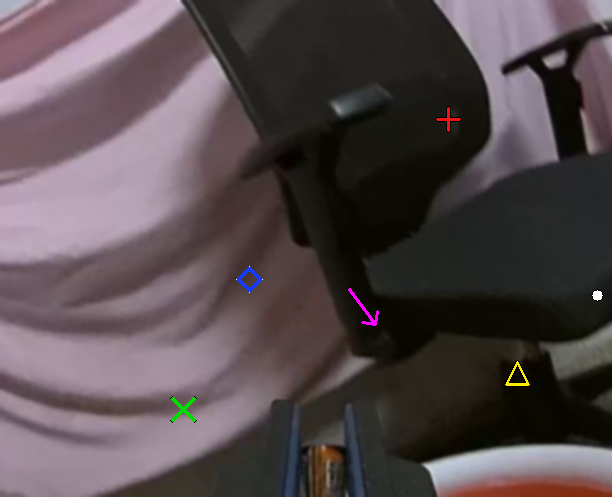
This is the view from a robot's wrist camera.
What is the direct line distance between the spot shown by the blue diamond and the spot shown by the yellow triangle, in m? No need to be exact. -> 0.57 m
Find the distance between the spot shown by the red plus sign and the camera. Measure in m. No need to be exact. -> 0.92 m
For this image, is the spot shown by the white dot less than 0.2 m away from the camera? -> No
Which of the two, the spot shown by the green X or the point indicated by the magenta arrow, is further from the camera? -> The spot shown by the green X
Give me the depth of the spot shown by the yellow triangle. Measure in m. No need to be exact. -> 1.04 m
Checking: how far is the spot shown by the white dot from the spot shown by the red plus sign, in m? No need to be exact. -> 0.55 m
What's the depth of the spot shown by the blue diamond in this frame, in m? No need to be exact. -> 1.02 m
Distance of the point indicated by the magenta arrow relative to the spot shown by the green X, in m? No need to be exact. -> 0.55 m
